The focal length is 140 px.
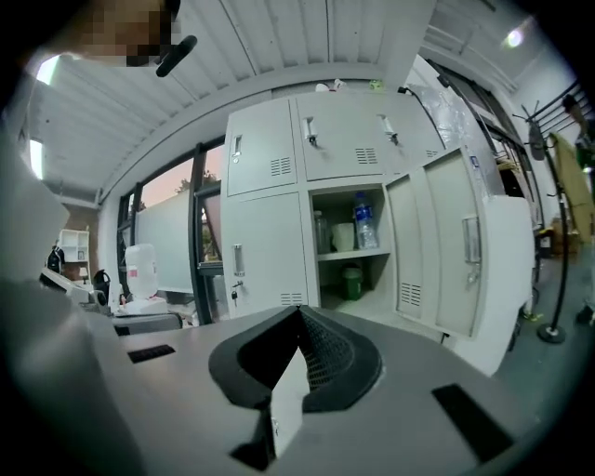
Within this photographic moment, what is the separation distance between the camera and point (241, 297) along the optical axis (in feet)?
1.430

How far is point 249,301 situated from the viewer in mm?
431

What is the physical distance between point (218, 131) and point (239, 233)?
1638 millimetres

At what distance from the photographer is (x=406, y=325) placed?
34.9 centimetres

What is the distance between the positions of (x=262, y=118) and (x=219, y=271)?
123.7 centimetres

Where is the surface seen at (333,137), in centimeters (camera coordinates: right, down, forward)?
(12.2, -34.5, 42.2)

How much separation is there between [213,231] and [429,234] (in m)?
1.600

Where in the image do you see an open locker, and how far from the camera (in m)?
(358, 252), 0.440 m

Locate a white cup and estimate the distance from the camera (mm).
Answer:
[344, 237], 476 mm

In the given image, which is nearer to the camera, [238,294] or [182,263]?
[238,294]

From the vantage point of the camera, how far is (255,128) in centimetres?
47.2

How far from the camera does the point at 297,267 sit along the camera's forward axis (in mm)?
417

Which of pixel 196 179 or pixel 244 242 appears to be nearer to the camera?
pixel 244 242

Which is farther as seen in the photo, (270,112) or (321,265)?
(321,265)

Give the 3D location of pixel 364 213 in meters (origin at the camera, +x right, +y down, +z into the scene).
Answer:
(0.256, -0.088, 0.506)

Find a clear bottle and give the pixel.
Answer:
(364, 224)

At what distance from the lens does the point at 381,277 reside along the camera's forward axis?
19.80 inches

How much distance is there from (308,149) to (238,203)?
0.303 m

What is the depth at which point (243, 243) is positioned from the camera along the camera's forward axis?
44.7 cm

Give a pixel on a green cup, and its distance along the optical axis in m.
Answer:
(350,282), 0.531 m

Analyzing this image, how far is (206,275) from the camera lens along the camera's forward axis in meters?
1.335
